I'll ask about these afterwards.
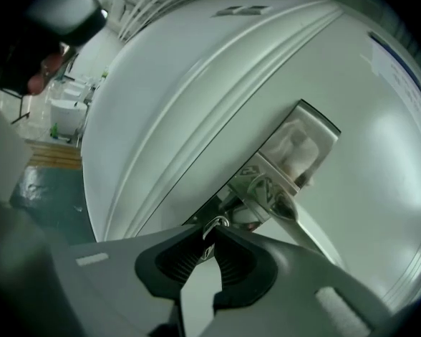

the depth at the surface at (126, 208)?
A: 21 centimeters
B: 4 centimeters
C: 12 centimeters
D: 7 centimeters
A
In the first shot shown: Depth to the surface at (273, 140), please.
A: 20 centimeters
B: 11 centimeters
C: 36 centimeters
B
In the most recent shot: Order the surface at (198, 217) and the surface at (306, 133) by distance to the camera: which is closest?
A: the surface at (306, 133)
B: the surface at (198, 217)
A
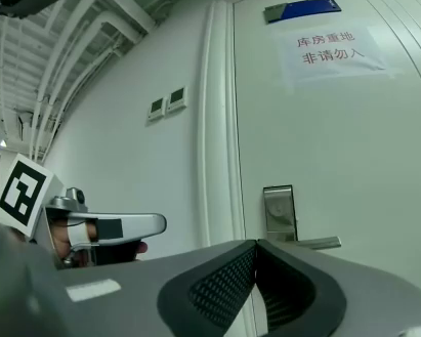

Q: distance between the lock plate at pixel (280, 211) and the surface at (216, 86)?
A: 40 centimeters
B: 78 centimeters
A
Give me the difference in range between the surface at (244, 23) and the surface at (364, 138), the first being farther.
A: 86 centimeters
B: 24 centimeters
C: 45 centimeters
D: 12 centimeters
B
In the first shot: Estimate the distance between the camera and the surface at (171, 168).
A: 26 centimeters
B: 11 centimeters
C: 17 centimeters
C
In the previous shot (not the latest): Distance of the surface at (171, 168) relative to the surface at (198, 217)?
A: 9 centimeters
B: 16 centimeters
A
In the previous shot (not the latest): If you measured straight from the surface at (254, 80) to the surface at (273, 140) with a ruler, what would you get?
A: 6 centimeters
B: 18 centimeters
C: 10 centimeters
C
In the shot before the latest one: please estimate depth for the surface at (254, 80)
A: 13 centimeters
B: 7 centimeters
A
